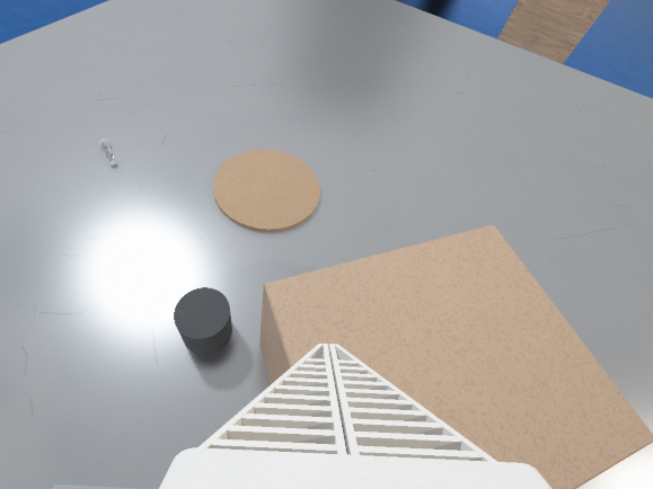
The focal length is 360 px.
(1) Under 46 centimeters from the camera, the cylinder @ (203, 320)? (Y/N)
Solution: Y.
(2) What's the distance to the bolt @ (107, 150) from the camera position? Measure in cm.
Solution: 29
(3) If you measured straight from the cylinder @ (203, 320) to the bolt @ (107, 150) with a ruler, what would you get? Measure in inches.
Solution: 8
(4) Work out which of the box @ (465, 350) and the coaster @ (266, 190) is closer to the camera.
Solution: box
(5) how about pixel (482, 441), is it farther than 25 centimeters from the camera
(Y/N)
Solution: N.
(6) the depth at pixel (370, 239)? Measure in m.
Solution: 0.30
